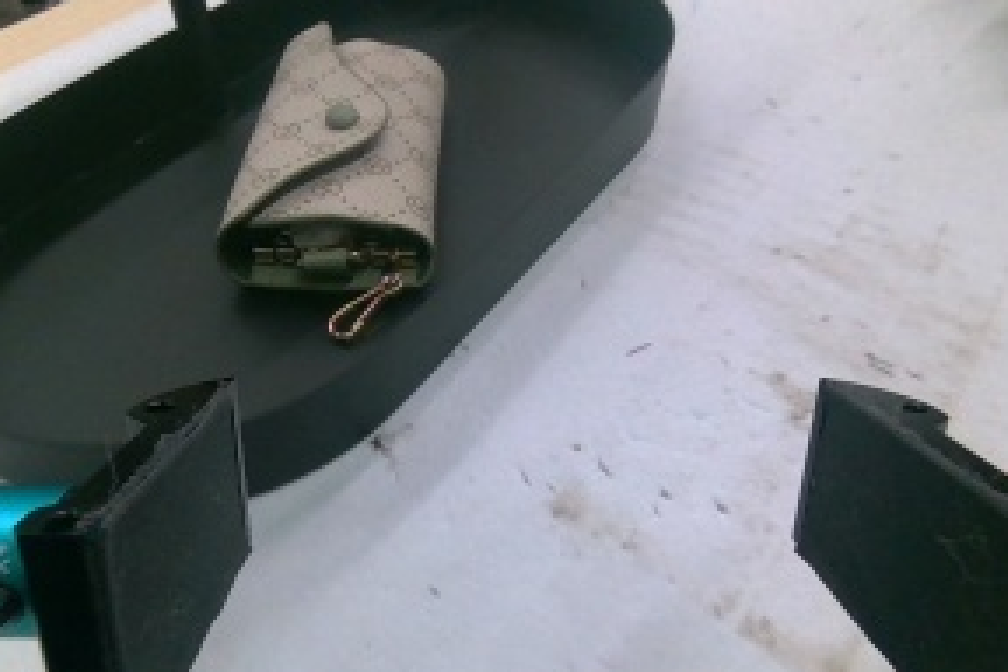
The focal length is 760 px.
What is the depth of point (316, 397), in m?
0.180
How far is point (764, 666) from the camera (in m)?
0.169
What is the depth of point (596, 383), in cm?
21.8
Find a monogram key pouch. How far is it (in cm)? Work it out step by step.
Location: (327, 215)
Opposite edges: (245, 151), (431, 213)
Size in the image = √((431 - 245)² + (213 - 151)²) = 196 px
Actual size ≈ 5.9 cm
Depth = focal length · actual size / size in the image = 760 · 5.9 / 196 = 22.9 cm
